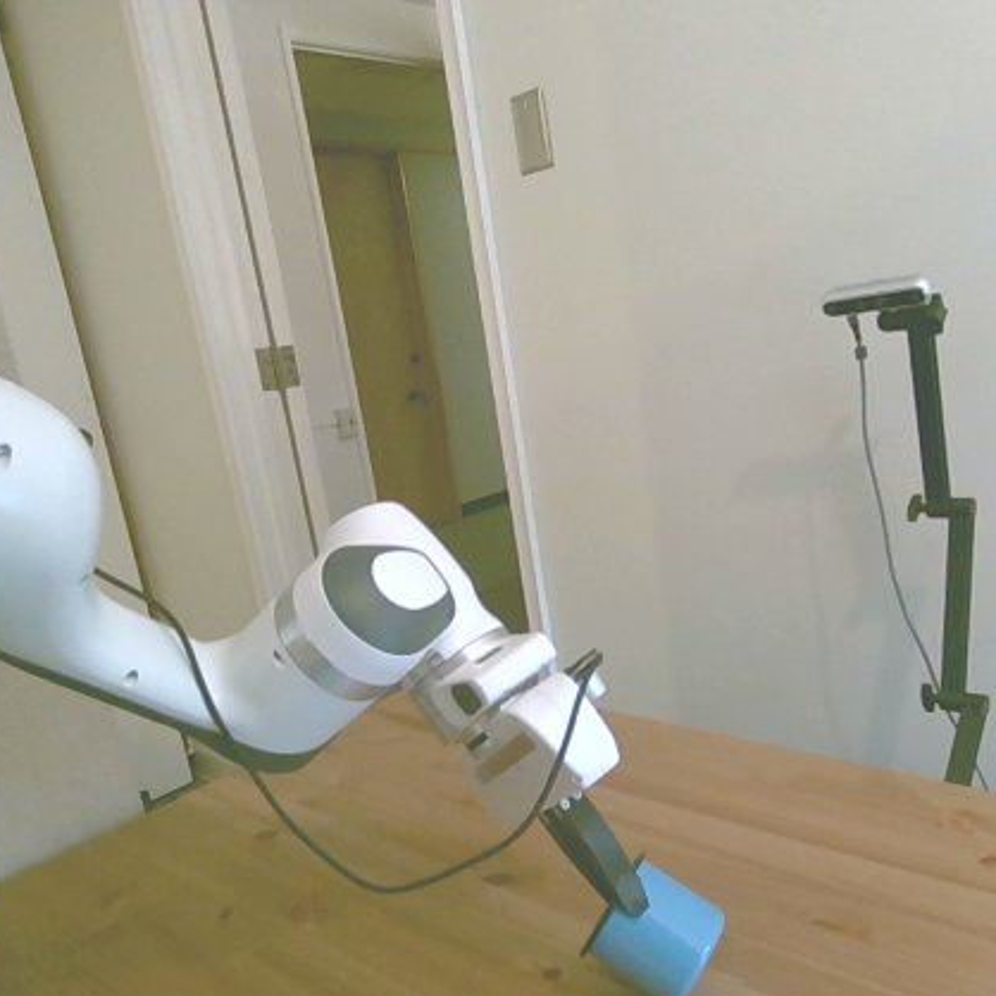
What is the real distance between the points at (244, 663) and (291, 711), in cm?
4.5
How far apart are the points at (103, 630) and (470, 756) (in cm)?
29.1
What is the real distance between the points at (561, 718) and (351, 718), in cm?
14.0
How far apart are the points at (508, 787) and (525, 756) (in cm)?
6.7
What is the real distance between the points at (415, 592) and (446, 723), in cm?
10.9
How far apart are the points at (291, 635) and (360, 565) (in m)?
0.061
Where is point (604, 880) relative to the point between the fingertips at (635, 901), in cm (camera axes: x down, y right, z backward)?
-1.7, -2.2, 0.5
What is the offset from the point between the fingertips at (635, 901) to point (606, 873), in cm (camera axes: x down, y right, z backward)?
-2.5, -2.1, 1.3
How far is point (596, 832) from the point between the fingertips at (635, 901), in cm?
6.0
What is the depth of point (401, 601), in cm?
59.5
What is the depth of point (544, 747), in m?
0.615
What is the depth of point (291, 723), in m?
0.610
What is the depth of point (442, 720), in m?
0.670
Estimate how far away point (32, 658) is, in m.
0.516
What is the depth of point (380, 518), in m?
0.681
